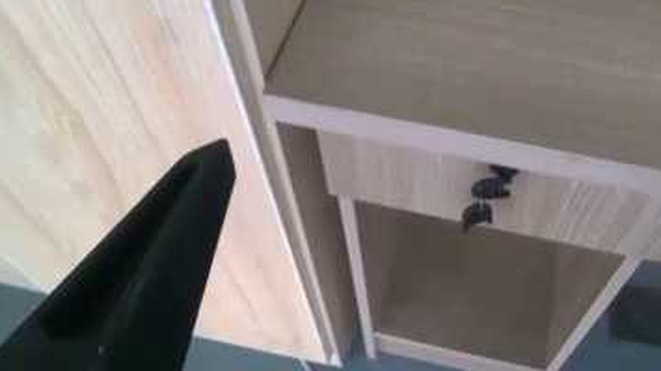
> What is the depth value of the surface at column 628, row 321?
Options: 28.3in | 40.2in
40.2in
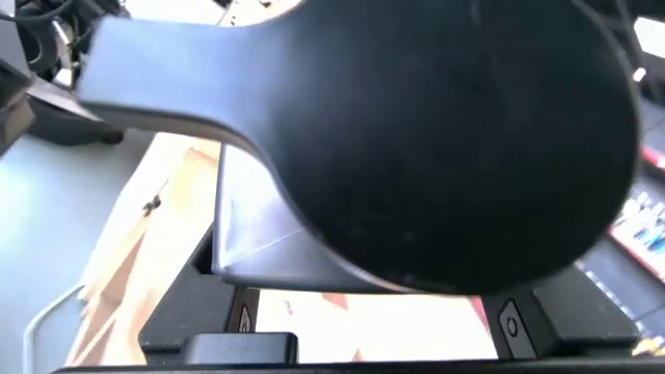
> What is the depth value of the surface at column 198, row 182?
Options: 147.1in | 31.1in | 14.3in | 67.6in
31.1in
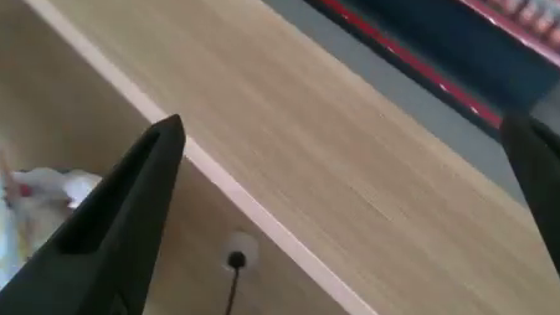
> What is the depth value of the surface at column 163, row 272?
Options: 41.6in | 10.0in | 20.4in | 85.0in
20.4in
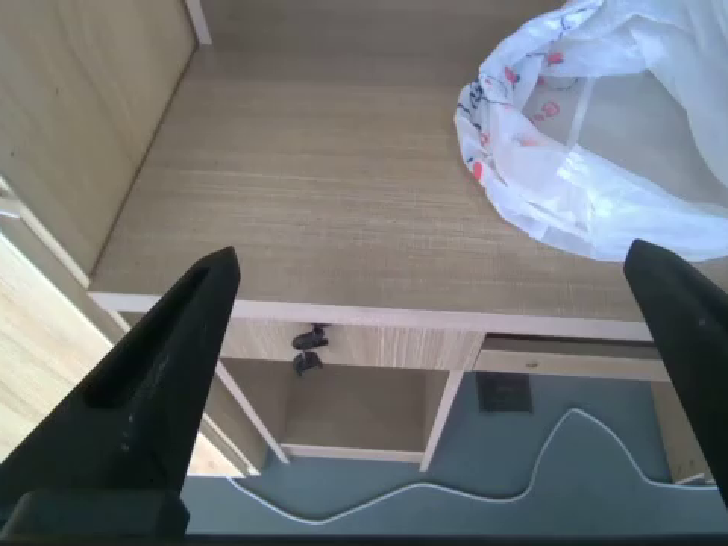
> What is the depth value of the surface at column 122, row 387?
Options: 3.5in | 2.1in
3.5in
